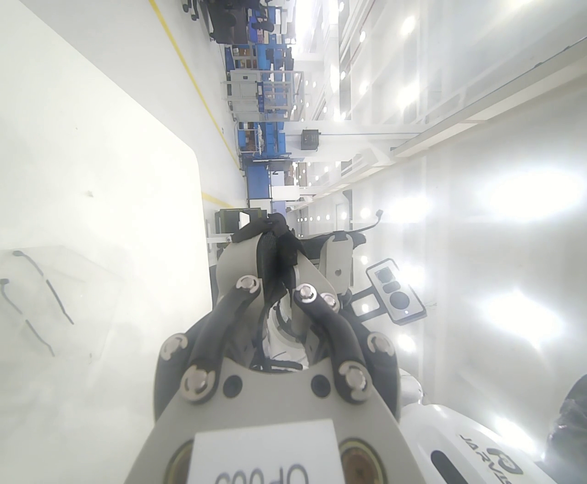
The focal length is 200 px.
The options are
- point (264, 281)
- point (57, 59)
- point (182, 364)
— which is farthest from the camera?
point (57, 59)

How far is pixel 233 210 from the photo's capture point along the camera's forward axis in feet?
10.53

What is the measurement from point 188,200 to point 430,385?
5.81 m

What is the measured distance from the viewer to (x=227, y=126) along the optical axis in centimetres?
459.4

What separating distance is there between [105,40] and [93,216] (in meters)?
1.79

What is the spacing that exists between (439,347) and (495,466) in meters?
5.08

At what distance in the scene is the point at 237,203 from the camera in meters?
5.26

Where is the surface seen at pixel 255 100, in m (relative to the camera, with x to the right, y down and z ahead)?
(-0.662, -3.476, 5.083)

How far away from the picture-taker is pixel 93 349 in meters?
0.26

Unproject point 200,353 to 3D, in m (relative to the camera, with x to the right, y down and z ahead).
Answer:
(-0.027, 0.037, 0.067)

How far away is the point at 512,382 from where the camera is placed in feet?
10.19

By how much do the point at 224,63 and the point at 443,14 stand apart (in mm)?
4291

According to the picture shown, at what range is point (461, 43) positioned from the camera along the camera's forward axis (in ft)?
11.06

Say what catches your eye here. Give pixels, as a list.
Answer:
- clear tray [91, 293]

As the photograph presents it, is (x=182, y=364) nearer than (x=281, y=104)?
Yes

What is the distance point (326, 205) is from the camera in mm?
7313

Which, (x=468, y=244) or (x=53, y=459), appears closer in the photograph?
(x=53, y=459)

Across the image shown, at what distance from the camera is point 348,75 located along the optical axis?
5627mm
